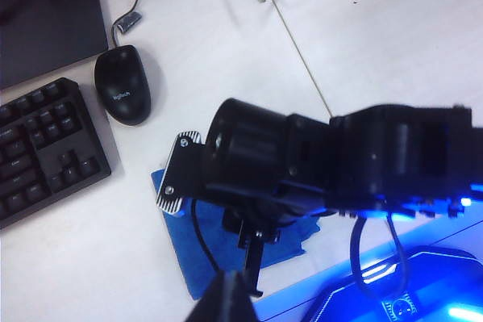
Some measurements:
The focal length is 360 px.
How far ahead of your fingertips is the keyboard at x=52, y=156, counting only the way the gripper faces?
roughly 30.8 centimetres
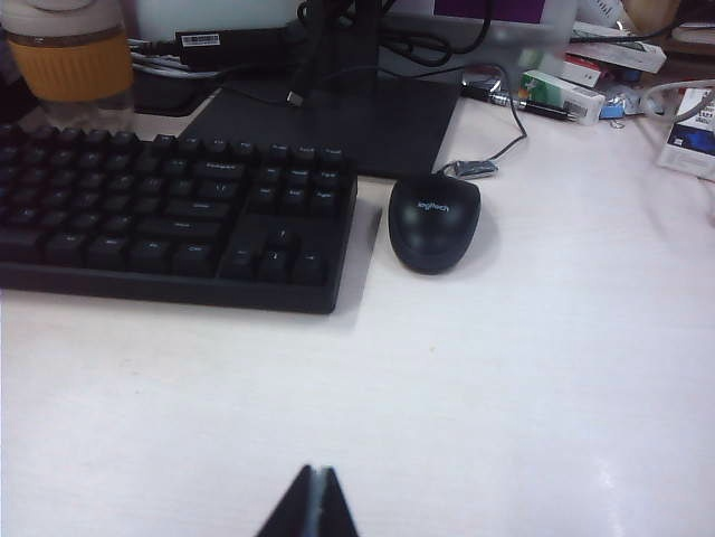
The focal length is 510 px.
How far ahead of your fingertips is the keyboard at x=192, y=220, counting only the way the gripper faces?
roughly 22.0 centimetres
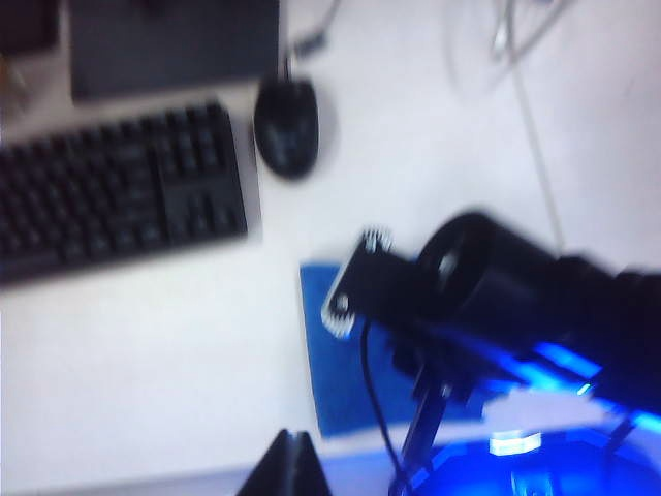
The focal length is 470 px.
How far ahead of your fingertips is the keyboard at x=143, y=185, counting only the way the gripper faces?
roughly 34.5 centimetres
